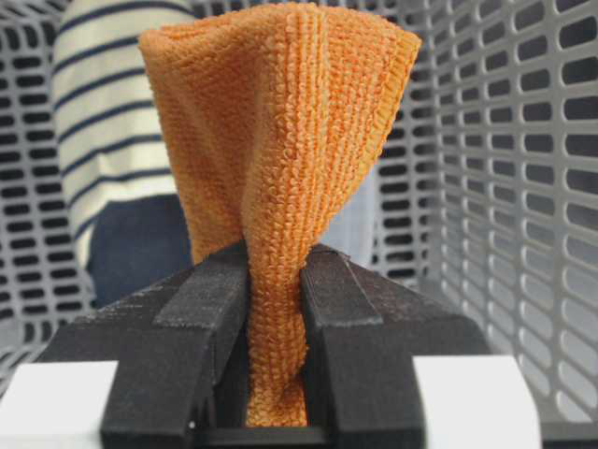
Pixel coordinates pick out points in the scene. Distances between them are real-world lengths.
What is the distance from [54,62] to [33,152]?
0.371ft

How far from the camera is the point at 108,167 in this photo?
355mm

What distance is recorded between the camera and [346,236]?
40.3 cm

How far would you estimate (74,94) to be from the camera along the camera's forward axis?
0.362m

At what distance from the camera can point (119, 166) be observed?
1.162ft

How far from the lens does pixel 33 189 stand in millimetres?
467

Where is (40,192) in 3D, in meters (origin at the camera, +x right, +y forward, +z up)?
(-0.198, 0.475, 0.023)

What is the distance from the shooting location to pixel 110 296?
15.78 inches

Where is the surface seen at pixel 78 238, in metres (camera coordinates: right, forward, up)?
(-0.133, 0.377, -0.012)

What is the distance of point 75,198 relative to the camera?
0.372m

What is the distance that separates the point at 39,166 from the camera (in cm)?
47.0

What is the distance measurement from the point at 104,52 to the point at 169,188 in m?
0.089

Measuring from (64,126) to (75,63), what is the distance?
4.0cm

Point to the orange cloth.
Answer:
[281,159]
